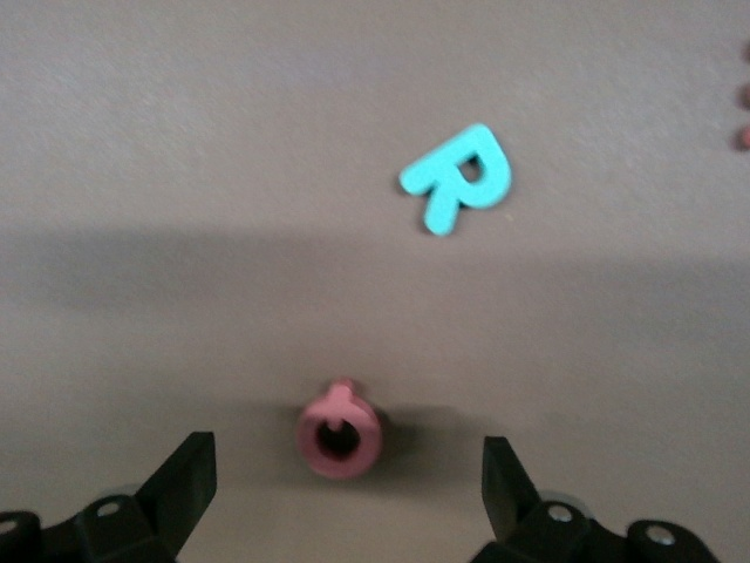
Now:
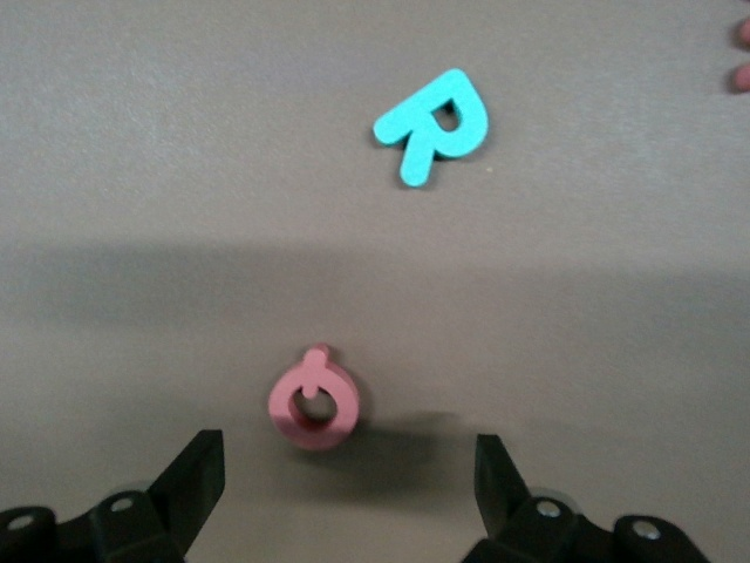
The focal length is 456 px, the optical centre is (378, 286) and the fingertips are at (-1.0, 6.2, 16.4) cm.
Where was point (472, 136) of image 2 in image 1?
[495, 188]
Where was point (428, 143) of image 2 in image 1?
[452, 194]
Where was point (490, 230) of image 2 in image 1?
[510, 274]
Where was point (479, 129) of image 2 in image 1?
[502, 182]
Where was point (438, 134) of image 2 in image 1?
[462, 185]
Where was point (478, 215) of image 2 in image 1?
[499, 258]
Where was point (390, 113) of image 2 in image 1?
[416, 163]
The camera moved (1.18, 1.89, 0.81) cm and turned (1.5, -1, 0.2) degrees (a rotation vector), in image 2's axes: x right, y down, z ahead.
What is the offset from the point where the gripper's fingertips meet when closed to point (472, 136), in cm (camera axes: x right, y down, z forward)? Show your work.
Match in image 1: (495, 188)
Lens distortion: small
Corrected for the turn = (495, 188) rotated by (-1.5, 1, -0.2) degrees = (503, 200)
Shift in y = 200 − 136 = 64 px
Pixels from centre = 200 − 286 = -86 px
Depth = (focal length × move down − pixels from centre × move ahead) ÷ shift = (456 × 1.89 − (-86) × 0.81) ÷ 64 = (861.84 − (-69.66)) ÷ 64 = 931.5 ÷ 64 = 14.6 cm
Right of the camera = (x − centre x) × depth ÷ focal length = (472 − 378) × 14.6 ÷ 456 = 3.0 cm
Down from the camera = (y − centre y) × depth ÷ focal length = (136 − 286) × 14.6 ÷ 456 = -4.8 cm
From the fingertips = (right, down, depth) − fingertips = (3.0, -4.8, 14.6) − (-1.0, 6.2, 16.4) = (4.0, -11.0, -1.8) cm
Would the fingertips close on that exact spot? no
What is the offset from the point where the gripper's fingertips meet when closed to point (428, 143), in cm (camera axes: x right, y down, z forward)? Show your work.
Match in image 1: (452, 194)
Lens distortion: small
Corrected for the turn = (452, 194) rotated by (-1.5, 1, -0.2) degrees = (460, 206)
Shift in y = 206 − 143 = 63 px
Pixels from centre = 206 − 286 = -80 px
Depth = (focal length × move down − pixels from centre × move ahead) ÷ shift = (456 × 1.89 − (-80) × 0.81) ÷ 63 = (861.84 − (-64.8)) ÷ 63 = 926.64 ÷ 63 = 14.7 cm
Right of the camera = (x − centre x) × depth ÷ focal length = (428 − 378) × 14.7 ÷ 456 = 1.6 cm
Down from the camera = (y − centre y) × depth ÷ focal length = (143 − 286) × 14.7 ÷ 456 = -4.6 cm
From the fingertips = (right, down, depth) − fingertips = (1.6, -4.6, 14.7) − (-1.0, 6.2, 16.4) = (2.6, -10.8, -1.7) cm
Would the fingertips close on that exact spot? no
